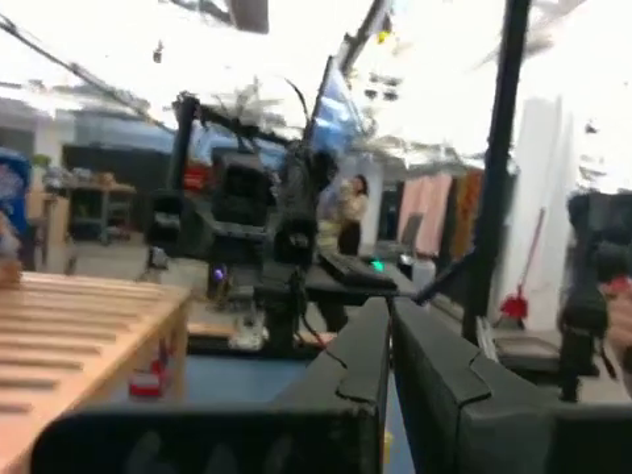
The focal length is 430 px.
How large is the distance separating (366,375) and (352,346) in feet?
0.036

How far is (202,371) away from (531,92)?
4383mm

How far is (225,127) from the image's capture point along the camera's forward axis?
1.305 m

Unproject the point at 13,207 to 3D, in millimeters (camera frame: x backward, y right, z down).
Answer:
(-426, -285, -28)

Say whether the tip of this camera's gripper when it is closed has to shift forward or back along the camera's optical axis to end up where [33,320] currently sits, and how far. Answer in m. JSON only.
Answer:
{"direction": "forward", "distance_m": 0.236}

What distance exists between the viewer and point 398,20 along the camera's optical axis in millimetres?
4072

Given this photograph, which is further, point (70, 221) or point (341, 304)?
point (70, 221)

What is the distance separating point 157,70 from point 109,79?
493 mm

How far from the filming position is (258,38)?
14.964ft

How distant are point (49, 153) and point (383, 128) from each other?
138.98 inches

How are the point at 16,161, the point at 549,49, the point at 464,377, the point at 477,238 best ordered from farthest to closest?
1. the point at 549,49
2. the point at 477,238
3. the point at 16,161
4. the point at 464,377

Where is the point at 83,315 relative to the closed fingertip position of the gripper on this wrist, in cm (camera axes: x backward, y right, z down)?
(-25.7, -21.0, 4.4)

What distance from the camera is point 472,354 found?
71mm

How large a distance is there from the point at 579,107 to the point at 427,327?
4.775 metres

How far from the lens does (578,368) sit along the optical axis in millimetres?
833

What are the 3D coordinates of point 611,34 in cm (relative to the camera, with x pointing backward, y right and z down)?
(-365.3, 269.0, -184.3)

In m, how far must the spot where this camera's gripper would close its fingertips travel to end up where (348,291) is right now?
1.214

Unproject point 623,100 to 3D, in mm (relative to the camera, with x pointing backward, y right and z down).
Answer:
(-3767, 2895, -1286)

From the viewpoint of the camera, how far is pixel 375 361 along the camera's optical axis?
2.74 inches

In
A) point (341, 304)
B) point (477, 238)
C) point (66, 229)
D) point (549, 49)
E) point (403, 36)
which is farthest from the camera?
point (66, 229)

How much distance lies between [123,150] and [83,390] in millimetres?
4964

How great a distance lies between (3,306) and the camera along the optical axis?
36.7cm

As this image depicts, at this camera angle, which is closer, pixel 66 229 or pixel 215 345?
pixel 215 345

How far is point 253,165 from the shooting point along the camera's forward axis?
1.771 ft

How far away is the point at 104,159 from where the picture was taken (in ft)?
15.426

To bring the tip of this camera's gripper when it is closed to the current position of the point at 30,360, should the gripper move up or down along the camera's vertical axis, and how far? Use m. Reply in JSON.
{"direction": "down", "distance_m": 0.055}

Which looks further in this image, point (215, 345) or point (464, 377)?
point (215, 345)
